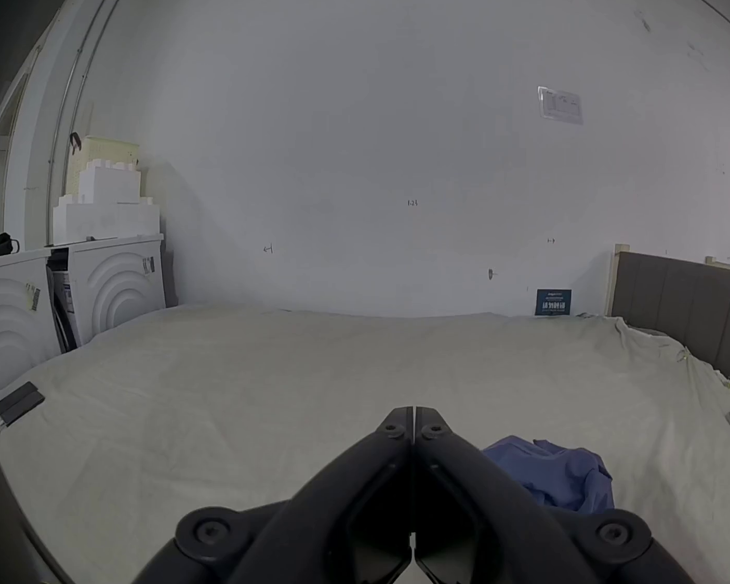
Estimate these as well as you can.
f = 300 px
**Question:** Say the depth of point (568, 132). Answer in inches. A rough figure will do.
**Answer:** ~37 inches

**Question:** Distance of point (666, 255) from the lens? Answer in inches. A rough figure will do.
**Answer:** ~37 inches

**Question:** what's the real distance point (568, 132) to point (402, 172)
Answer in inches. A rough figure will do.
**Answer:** ~31 inches

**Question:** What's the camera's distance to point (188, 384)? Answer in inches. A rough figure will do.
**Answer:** ~23 inches

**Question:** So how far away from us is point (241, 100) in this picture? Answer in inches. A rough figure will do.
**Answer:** ~46 inches

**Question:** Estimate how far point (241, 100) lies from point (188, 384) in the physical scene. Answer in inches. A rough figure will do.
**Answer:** ~51 inches

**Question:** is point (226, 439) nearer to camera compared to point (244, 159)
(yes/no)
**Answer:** yes

